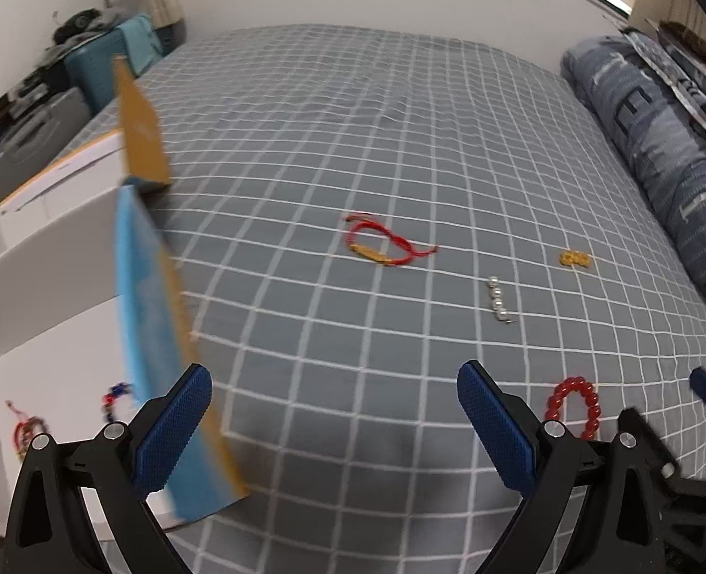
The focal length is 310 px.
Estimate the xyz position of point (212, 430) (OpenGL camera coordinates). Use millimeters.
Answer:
(-101, -106, -189)

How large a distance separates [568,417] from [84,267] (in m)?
0.47

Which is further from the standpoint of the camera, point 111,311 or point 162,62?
point 162,62

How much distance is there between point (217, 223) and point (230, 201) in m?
0.04

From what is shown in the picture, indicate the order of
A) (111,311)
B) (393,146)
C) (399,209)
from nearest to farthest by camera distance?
(111,311)
(399,209)
(393,146)

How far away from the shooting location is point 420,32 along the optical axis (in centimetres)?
73.0

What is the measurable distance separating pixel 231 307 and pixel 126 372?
12.1cm

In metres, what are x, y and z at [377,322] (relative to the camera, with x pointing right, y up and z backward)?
(0.021, -0.030, -0.261)

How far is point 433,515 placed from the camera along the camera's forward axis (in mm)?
175

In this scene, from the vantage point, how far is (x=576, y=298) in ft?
0.95

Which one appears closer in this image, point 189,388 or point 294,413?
point 189,388

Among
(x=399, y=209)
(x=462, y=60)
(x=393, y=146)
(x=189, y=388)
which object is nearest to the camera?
(x=189, y=388)

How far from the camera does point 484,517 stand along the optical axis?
17.1cm

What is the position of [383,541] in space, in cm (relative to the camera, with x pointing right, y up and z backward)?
(2.5, -18.3, -16.4)

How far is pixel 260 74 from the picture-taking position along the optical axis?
1.993 feet

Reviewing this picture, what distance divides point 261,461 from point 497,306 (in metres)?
0.25

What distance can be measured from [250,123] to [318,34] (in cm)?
56.0

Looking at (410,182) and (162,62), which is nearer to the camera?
(410,182)

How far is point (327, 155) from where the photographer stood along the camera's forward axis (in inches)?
16.10

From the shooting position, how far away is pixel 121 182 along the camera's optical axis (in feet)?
0.57

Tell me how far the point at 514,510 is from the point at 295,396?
0.21 m

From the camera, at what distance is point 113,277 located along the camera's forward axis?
23.3 cm

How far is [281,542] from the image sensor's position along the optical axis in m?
0.16
